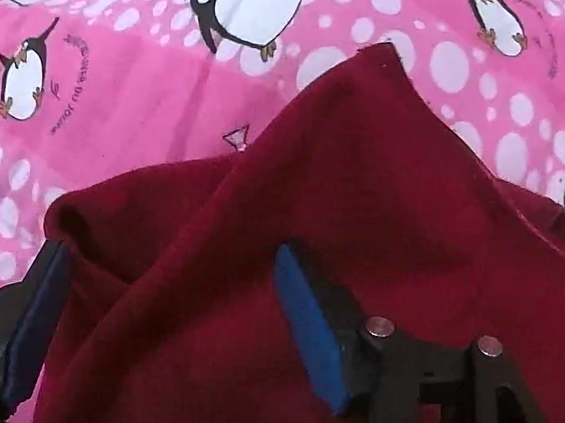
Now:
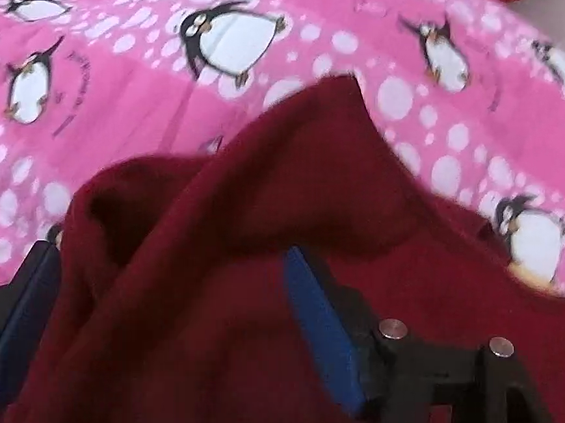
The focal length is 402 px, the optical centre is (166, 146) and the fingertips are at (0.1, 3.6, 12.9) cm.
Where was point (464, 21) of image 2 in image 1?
out of view
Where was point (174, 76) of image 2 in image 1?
[187, 53]
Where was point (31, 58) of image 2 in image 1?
[24, 45]
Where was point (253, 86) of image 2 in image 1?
[282, 58]
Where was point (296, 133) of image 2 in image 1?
[343, 116]
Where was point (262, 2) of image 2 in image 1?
out of view
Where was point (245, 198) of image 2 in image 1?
[282, 202]
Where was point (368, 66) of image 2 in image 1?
[416, 29]
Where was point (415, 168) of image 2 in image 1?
[479, 151]
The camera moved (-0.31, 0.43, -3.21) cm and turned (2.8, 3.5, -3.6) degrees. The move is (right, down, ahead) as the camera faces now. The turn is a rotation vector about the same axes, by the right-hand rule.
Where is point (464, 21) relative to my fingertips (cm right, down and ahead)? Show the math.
Same point in image 1: out of view, so can't triangulate
Depth ≈ 19.0 cm
Right of the camera ≈ 18.5 cm
Down from the camera ≈ -7.7 cm
Offset = (right, down, depth) − fingertips = (18.5, -7.7, 19.0) − (0.1, 3.6, 12.9) = (18.4, -11.3, 6.1) cm
Is that point where the fingertips would close? no
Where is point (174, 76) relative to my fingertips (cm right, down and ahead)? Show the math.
Same point in image 1: (187, 53)
Lens distortion: small
Without the rotation = (187, 53) rotated by (-2.8, -3.5, 3.6) degrees = (167, 74)
Shift in x = 167 − 174 = -7 px, too small to triangulate
Depth ≈ 19.6 cm
Right of the camera = (x − centre x) × depth ÷ focal length = (174 − 166) × 19.6 ÷ 402 = 0.4 cm
Down from the camera = (y − centre y) × depth ÷ focal length = (76 − 146) × 19.6 ÷ 402 = -3.4 cm
Offset = (right, down, depth) − fingertips = (0.4, -3.4, 19.6) − (0.1, 3.6, 12.9) = (0.3, -7.0, 6.7) cm
Is that point where the fingertips would close? no
